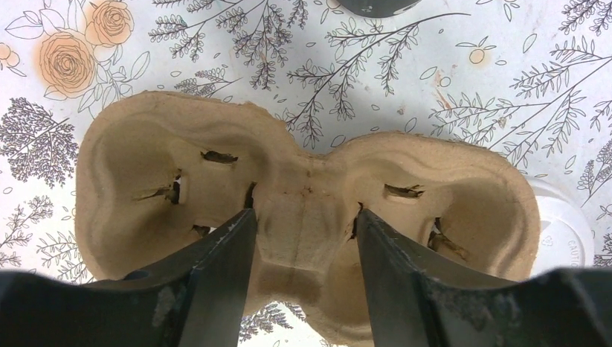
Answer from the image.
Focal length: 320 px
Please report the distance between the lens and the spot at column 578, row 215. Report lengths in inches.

7.7 inches

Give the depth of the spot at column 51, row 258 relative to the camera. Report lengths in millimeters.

234 millimeters

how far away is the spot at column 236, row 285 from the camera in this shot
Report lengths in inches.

4.3 inches

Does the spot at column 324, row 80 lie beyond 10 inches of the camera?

no

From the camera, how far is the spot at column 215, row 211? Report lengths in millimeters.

190 millimeters

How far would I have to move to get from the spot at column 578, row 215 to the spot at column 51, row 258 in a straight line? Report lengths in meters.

0.360 meters

